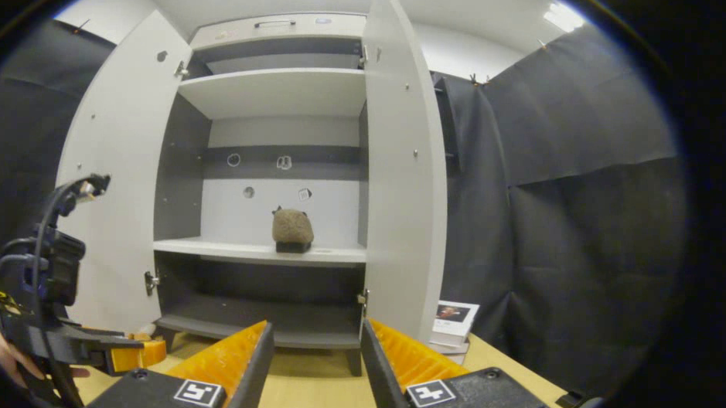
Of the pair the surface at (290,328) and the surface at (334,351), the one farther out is the surface at (334,351).
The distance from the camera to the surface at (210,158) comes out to 68 cm.
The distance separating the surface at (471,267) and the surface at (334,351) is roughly 77 cm.
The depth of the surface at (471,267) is 104 cm.
